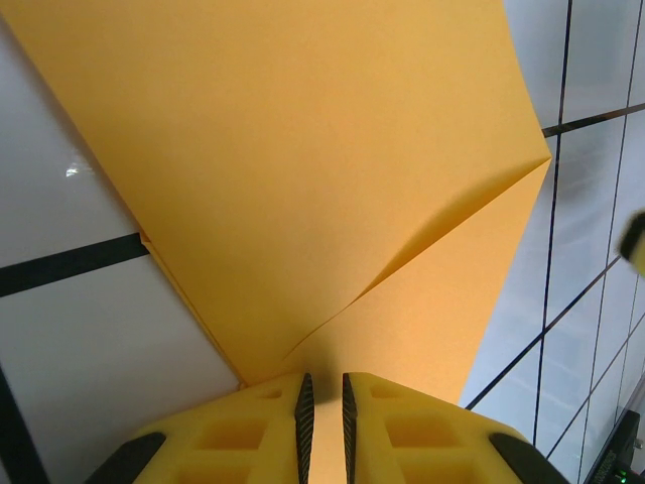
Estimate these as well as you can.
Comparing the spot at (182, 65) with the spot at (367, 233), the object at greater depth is the spot at (367, 233).
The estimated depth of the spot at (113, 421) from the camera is 2.7 inches.
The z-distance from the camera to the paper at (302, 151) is 3.3 inches.
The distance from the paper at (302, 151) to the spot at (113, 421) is 2.4 inches.
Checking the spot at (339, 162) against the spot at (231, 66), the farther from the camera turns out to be the spot at (339, 162).
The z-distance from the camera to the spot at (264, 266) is 3.2 inches.
